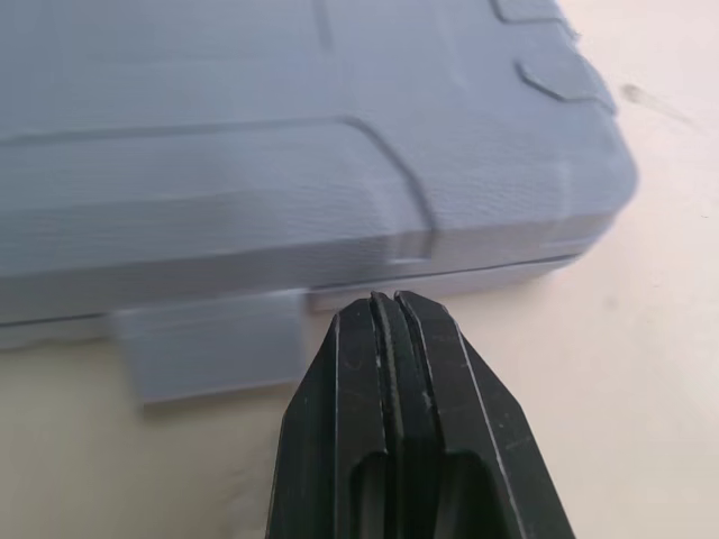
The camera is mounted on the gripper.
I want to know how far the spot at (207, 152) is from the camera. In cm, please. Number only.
7.8
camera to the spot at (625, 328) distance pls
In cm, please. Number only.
12.3
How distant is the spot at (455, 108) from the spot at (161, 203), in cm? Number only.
6.1
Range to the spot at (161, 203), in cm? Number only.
7.3
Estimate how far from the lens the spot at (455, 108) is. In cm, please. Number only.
9.3
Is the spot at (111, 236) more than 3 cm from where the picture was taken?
yes
